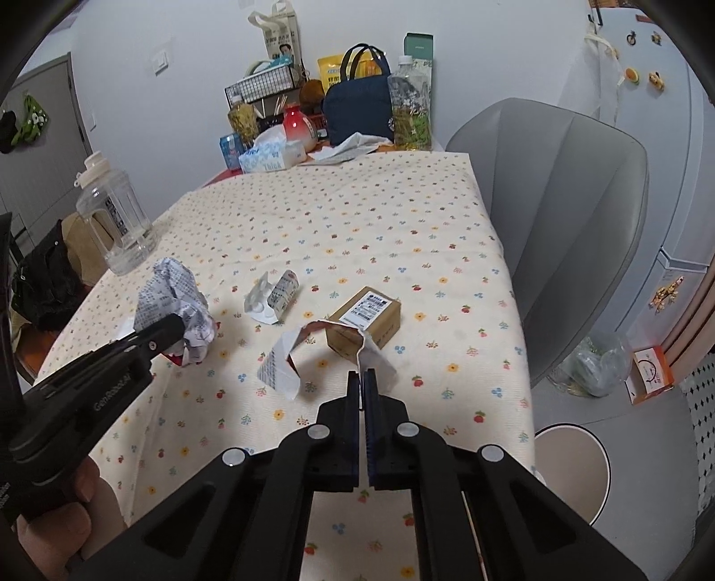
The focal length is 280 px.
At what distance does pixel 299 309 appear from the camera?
0.231 meters

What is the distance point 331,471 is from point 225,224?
1.387 ft

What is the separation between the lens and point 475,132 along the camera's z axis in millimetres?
477

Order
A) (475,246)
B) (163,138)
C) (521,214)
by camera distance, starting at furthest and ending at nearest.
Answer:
(163,138) → (521,214) → (475,246)

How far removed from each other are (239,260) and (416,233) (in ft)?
0.676

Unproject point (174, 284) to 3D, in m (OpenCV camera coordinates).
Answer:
(-0.128, -0.016, 0.162)

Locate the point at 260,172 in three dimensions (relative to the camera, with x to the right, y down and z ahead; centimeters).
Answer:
(-22.2, -31.0, 55.4)

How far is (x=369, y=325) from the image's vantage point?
0.171 metres

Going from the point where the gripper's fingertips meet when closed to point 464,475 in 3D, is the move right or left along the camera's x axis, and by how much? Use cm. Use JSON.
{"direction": "right", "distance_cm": 2.9}

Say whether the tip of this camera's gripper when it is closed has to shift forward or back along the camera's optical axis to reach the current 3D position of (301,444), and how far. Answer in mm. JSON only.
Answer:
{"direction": "back", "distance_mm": 60}

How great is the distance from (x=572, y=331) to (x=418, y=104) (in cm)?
51.9

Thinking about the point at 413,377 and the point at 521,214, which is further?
the point at 521,214

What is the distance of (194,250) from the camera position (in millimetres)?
347

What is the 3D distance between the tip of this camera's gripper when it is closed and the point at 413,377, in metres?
0.057

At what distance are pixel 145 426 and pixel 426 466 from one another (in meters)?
0.226

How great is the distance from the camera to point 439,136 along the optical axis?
83.7cm

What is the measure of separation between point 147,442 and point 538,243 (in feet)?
2.136

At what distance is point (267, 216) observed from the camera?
369mm

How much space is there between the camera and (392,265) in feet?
0.838

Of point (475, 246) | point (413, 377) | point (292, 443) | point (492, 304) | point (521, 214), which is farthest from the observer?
point (521, 214)

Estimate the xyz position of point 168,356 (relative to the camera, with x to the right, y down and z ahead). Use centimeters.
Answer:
(-16.7, 4.5, 19.9)

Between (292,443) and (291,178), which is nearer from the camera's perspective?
(292,443)

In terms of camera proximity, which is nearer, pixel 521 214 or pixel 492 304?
pixel 492 304

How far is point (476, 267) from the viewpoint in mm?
238

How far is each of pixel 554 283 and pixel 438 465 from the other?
0.498 metres

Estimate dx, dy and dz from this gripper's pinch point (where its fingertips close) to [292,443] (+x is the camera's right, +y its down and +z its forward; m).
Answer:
(-0.020, 0.003, -0.059)

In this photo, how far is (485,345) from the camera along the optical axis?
0.180 metres
